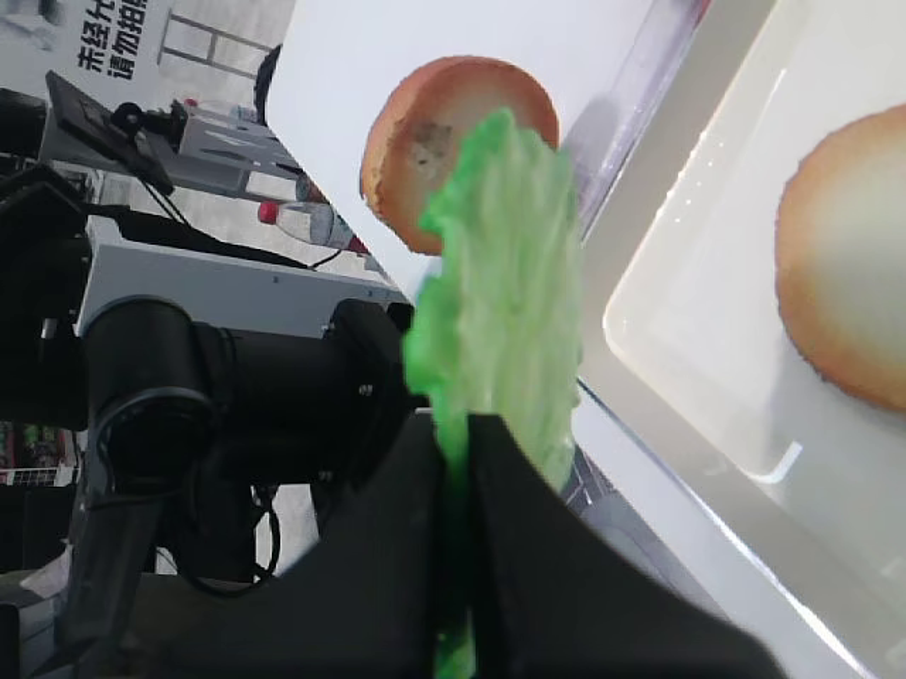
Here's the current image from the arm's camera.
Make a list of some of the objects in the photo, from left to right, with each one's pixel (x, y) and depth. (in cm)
plastic bottle: [228, 109], 130.2 cm
plastic bottle: [317, 224], 109.0 cm
round bread bun: [412, 146], 29.5 cm
white plastic tray: [692, 314], 27.9 cm
round bread bun: [841, 231], 21.9 cm

